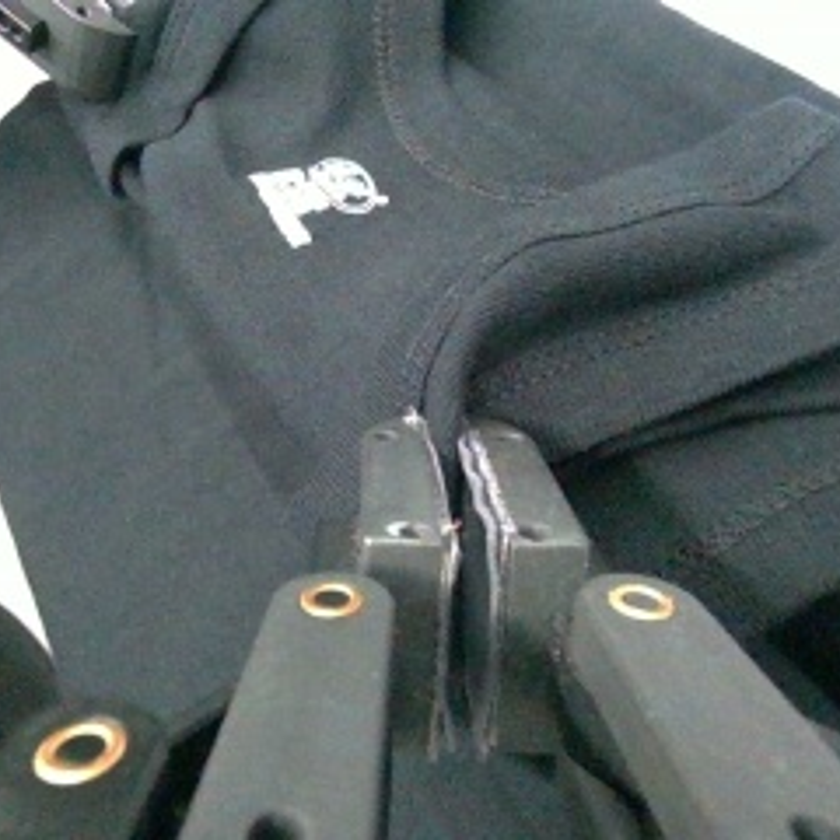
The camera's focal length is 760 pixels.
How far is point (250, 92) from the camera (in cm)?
19.2
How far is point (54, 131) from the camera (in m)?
0.266
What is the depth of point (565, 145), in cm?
17.2
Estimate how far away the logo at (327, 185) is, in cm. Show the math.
Physical size ≈ 2.3 cm
Edges: (271, 214), (362, 168)
Size in the image = √((362 − 271)² + (214 − 168)²) = 102 px
Distance from the camera = focal length × physical size ÷ size in the image = 760 × 2.3 ÷ 102 = 17.1 cm
